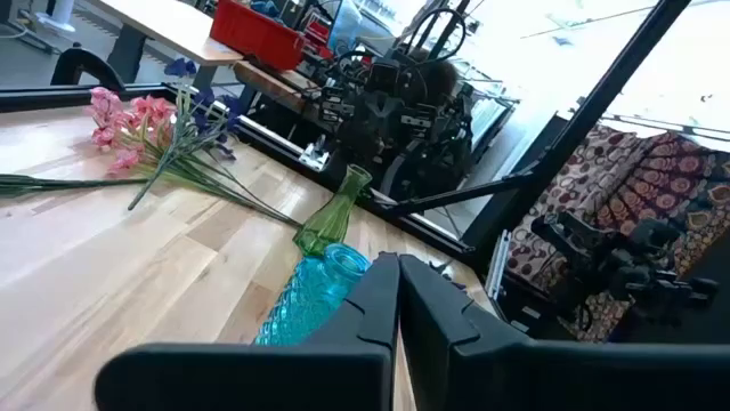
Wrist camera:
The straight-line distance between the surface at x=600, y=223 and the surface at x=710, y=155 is 0.72 m.
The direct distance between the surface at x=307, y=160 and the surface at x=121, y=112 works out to 0.36 m.
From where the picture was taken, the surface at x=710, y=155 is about 2.17 m away.
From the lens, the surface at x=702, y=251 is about 2.03 m away.
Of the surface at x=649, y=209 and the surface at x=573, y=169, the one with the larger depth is the surface at x=573, y=169.
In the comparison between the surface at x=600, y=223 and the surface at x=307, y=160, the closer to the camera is the surface at x=307, y=160.
